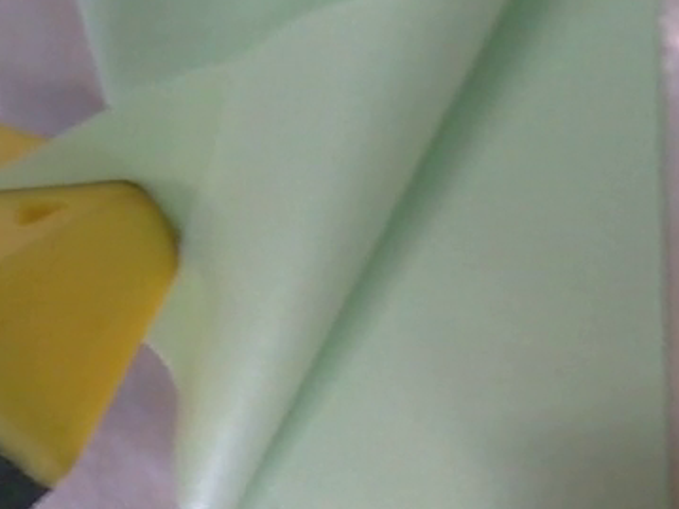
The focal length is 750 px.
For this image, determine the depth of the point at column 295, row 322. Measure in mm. ~103 mm
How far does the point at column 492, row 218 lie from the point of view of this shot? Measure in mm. ~83 mm
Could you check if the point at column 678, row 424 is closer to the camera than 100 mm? Yes
